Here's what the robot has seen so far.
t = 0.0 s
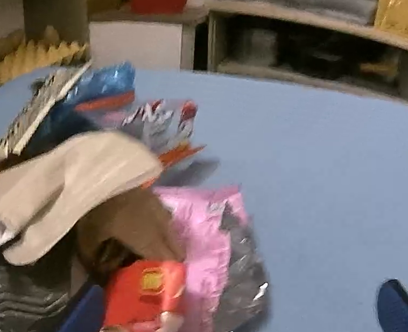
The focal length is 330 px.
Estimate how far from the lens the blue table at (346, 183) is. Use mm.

274

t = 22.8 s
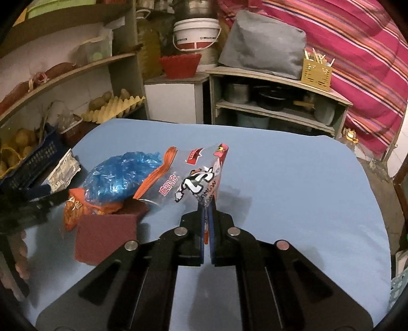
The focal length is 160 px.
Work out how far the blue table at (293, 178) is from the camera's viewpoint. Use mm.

214

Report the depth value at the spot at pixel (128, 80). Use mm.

719

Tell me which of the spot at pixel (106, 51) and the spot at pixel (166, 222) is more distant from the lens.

spot at pixel (106, 51)

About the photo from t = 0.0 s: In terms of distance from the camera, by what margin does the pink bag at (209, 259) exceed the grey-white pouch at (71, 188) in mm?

29

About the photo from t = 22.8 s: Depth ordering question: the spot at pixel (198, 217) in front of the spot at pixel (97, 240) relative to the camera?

yes

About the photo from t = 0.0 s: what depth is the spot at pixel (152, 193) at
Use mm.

178

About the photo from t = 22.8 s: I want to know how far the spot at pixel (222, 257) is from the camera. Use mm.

65

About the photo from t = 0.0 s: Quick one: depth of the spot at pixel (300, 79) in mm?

948

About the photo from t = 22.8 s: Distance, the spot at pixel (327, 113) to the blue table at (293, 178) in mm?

717

